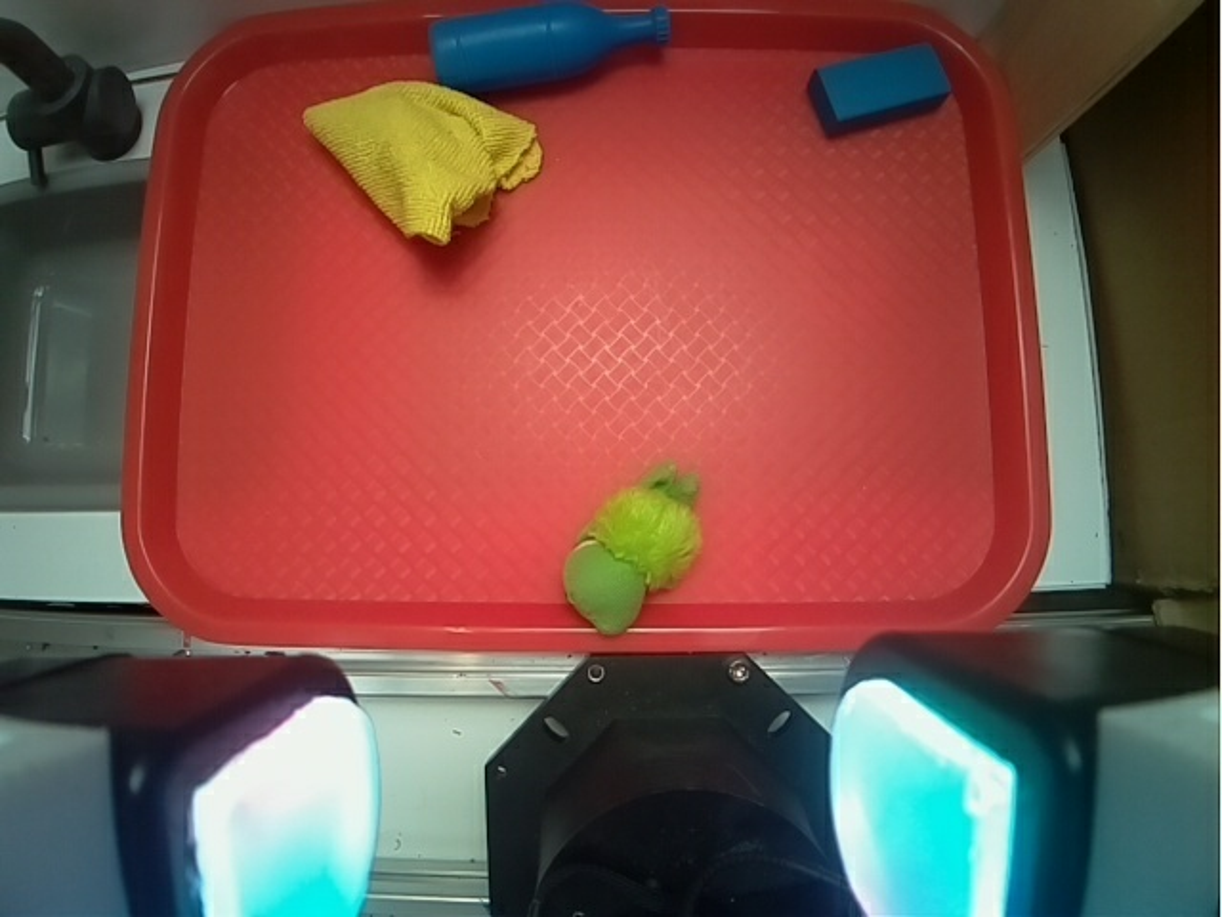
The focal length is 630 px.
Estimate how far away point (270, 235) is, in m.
0.300
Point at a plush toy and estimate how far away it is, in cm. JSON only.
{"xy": [634, 551], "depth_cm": 26.1}
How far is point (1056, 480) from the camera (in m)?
0.290
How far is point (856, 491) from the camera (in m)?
0.286
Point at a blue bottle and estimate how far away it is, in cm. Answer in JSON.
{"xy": [545, 42], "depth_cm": 28.1}
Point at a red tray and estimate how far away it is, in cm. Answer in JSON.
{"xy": [575, 619], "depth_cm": 27.6}
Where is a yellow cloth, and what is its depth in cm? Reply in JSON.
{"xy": [424, 155], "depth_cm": 26.7}
